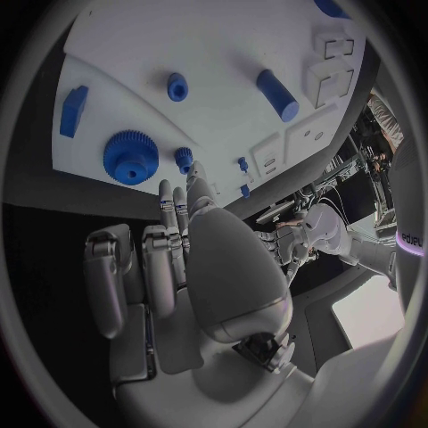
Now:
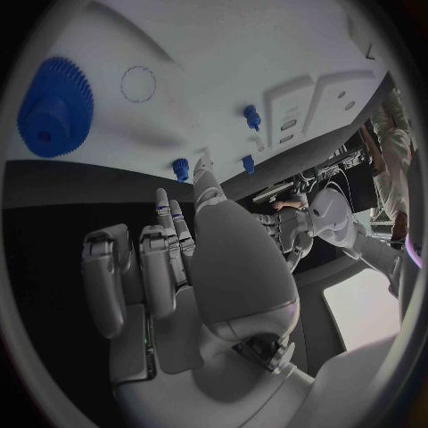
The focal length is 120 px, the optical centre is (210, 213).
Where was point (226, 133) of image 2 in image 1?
[227, 173]
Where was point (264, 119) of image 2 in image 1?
[252, 163]
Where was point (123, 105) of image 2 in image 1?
[172, 163]
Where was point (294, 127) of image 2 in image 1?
[274, 163]
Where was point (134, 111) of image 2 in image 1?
[177, 166]
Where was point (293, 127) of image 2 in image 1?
[274, 163]
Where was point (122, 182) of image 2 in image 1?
[155, 204]
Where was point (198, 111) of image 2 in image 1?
[211, 164]
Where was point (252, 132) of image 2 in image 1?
[243, 172]
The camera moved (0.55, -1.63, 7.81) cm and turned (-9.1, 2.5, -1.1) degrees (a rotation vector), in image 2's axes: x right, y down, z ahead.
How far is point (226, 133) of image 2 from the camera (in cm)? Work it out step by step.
Same point in image 1: (227, 173)
Lens distortion: too large to triangulate
Depth ≈ 13.1 cm
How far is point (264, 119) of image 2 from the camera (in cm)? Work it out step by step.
Same point in image 1: (252, 163)
Lens distortion: too large to triangulate
Depth ≈ 12.2 cm
